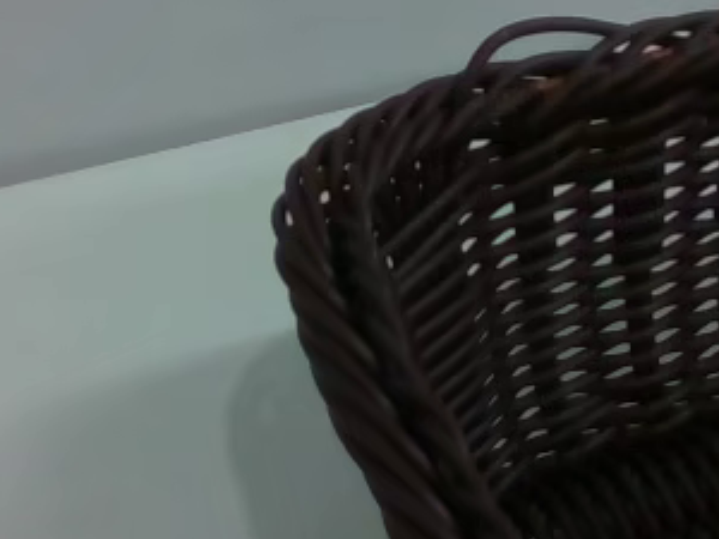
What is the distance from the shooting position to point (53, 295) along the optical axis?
1.419 ft

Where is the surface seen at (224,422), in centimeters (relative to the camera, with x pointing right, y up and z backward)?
(-3.7, -4.2, -39.8)

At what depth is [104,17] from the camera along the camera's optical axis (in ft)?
1.387

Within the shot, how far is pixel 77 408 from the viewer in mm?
401

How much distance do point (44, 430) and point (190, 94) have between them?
0.122 meters

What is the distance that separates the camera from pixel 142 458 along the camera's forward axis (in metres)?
0.389

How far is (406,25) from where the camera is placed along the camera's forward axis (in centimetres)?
46.7

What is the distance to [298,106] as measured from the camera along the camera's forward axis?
0.478m

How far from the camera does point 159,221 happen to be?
45.4cm

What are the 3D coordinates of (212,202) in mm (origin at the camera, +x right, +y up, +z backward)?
(-47, 21, -460)

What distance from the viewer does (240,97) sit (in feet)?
1.531

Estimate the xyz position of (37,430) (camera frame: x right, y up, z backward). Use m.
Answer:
(-0.088, -0.044, -0.396)

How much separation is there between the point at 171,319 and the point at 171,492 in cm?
6.3

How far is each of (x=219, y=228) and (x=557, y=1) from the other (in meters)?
0.135

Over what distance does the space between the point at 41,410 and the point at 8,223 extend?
7.6 cm

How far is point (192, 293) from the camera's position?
433 millimetres

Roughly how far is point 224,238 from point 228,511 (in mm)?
103
